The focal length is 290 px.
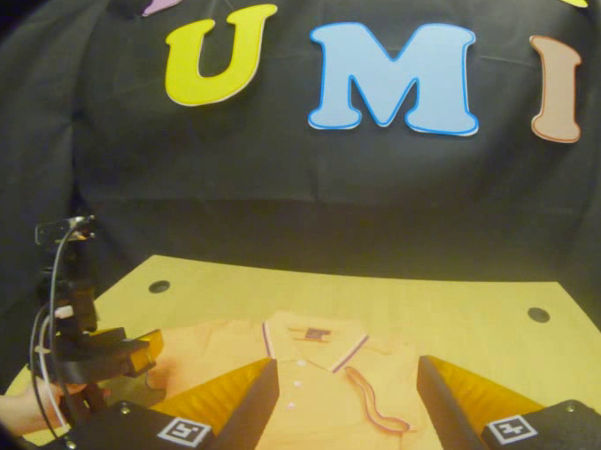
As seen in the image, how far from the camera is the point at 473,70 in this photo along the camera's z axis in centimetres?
41.2

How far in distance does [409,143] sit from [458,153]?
0.343ft

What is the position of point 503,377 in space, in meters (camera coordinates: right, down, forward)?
(0.292, 0.259, 0.279)

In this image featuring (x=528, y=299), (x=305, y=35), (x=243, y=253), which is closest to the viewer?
(x=528, y=299)

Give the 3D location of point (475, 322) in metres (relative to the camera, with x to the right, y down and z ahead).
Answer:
(0.312, 0.200, 0.412)

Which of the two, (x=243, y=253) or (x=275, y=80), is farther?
(x=243, y=253)

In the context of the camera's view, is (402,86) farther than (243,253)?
No

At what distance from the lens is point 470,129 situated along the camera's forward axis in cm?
46.0

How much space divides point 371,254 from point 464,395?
536mm

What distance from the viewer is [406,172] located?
0.53 m

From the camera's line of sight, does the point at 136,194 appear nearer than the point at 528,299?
No

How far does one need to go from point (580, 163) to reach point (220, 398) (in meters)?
0.75

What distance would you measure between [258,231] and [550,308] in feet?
2.27

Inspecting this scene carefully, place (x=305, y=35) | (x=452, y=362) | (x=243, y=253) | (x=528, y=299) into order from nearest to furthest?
(x=452, y=362)
(x=528, y=299)
(x=305, y=35)
(x=243, y=253)

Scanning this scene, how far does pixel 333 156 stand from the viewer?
562mm

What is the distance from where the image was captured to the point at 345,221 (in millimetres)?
601

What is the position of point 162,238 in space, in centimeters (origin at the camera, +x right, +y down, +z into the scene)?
(-39.9, 3.6, 74.5)

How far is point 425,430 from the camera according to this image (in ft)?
0.76

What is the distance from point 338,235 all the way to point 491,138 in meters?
0.41

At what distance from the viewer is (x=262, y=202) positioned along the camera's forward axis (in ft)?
2.07

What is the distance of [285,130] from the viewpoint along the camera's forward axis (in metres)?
0.57

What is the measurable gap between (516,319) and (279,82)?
729 millimetres

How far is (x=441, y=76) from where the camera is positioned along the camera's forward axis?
440 mm
